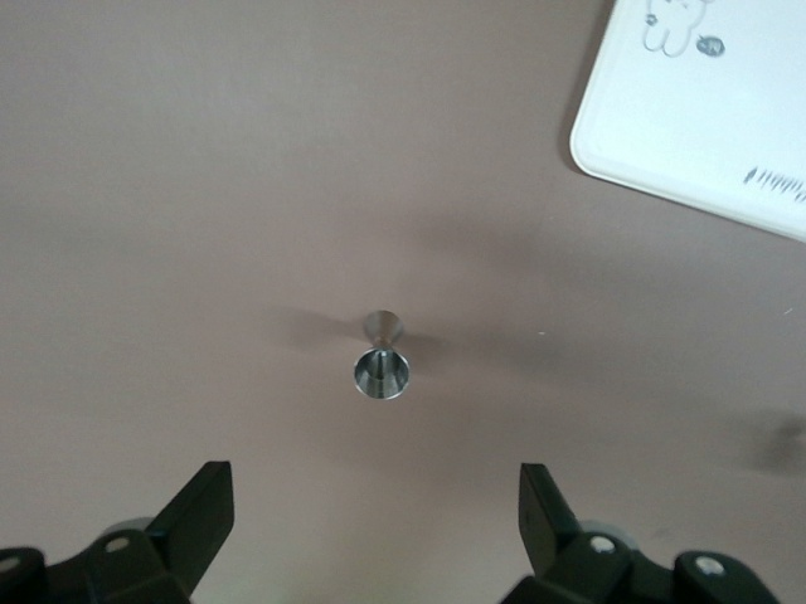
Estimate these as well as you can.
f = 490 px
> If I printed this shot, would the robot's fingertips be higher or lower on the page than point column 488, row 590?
Higher.
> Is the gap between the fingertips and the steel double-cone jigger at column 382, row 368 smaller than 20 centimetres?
No.
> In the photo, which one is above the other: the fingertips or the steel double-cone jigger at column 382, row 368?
The steel double-cone jigger at column 382, row 368.
